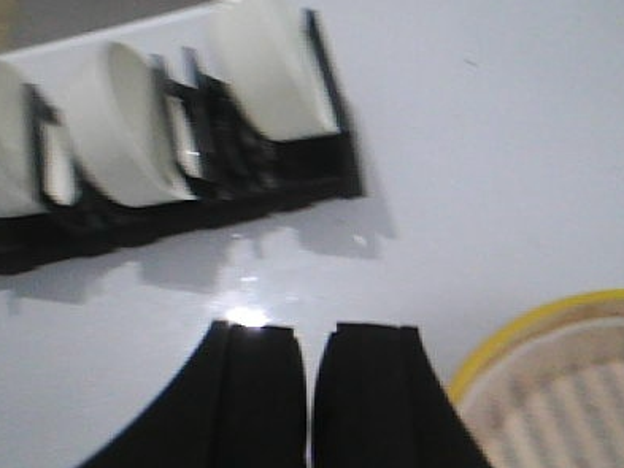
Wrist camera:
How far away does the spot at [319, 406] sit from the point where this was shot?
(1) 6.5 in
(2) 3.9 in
(2) 3.9 in
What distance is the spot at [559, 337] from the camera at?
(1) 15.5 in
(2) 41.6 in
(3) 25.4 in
(1) 15.5 in
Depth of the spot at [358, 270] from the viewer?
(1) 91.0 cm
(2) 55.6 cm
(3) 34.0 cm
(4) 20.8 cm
(2) 55.6 cm
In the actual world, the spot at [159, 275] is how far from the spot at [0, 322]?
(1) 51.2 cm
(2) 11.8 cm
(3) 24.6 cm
(2) 11.8 cm
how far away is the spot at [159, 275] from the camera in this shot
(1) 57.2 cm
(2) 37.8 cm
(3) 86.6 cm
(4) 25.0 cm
(1) 57.2 cm
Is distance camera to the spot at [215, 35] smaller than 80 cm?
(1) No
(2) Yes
(2) Yes
